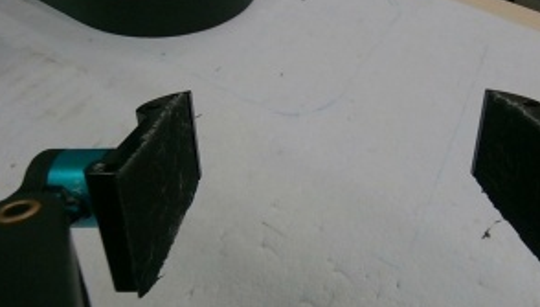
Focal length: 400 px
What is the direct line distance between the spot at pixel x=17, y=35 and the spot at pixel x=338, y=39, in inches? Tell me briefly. Roughly 8 inches in a straight line.
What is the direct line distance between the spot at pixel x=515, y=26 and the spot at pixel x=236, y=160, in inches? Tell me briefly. Roughly 10 inches in a straight line.
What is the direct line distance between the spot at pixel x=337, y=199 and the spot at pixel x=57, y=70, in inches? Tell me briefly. Roughly 7 inches in a straight line.
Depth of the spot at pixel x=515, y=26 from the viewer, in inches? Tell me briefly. Around 12 inches.
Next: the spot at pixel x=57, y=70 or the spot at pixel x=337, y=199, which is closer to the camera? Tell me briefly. Should be the spot at pixel x=337, y=199.
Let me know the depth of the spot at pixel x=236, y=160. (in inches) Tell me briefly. About 8 inches from the camera.
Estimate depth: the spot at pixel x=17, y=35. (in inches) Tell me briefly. That's 10 inches.
